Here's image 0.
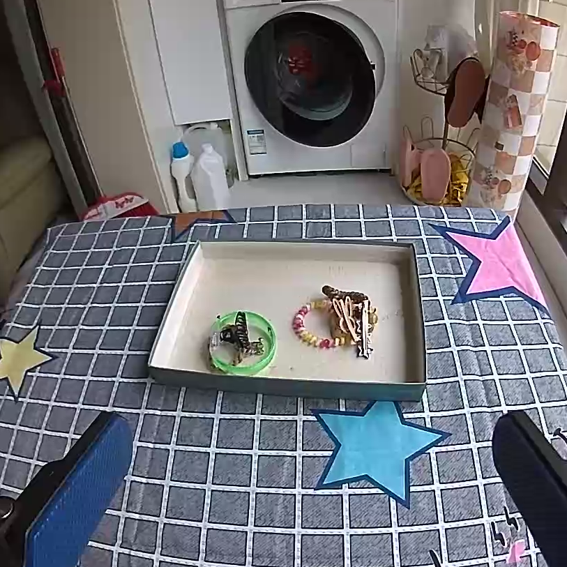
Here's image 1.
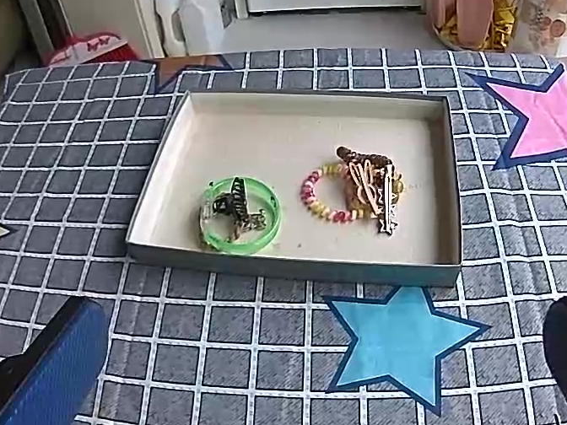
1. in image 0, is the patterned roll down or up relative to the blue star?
up
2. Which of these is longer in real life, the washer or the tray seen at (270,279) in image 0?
the washer
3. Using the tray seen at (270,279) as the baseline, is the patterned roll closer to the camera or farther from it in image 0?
farther
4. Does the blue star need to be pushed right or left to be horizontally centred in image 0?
left
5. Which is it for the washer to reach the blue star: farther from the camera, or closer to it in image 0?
closer
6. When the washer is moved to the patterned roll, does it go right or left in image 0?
right
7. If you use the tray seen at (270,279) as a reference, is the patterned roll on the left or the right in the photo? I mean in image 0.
right
